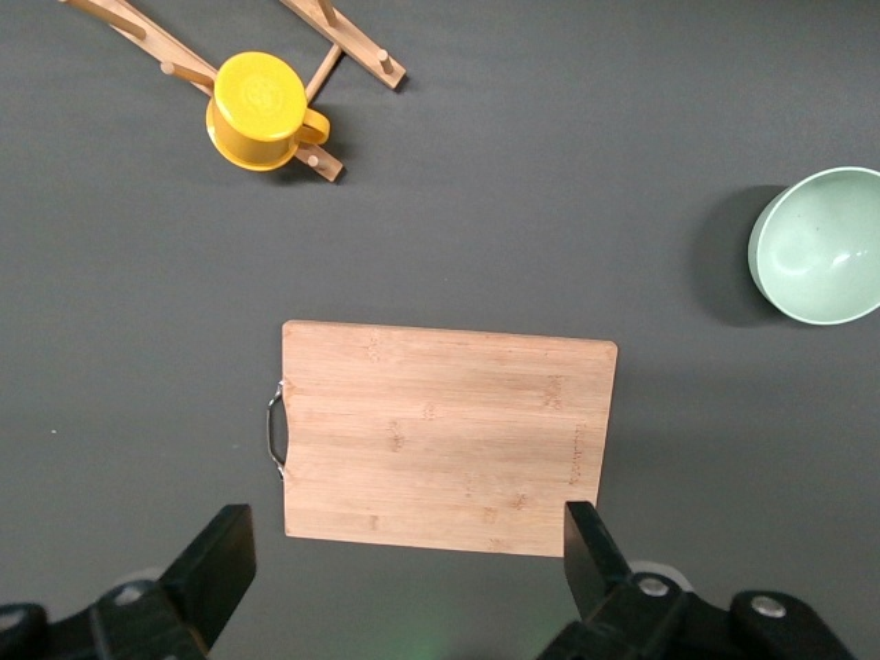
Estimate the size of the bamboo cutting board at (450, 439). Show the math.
Actual size ≈ 32.8 cm
Edge pixels: (287, 428), (603, 450)
Apparent size = √((603 − 287)² + (450 − 428)²) = 317 px
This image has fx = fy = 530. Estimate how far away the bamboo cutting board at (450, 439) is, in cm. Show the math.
Depth = focal length × actual size / apparent size = 530 × 32.8 / 317 = 54.8 cm
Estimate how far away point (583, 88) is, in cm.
48.5
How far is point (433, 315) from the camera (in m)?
0.535
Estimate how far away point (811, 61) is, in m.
0.475
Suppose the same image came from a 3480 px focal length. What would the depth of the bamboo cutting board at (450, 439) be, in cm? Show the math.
Depth = focal length × actual size / apparent size = 3480 × 32.8 / 317 = 360.1 cm
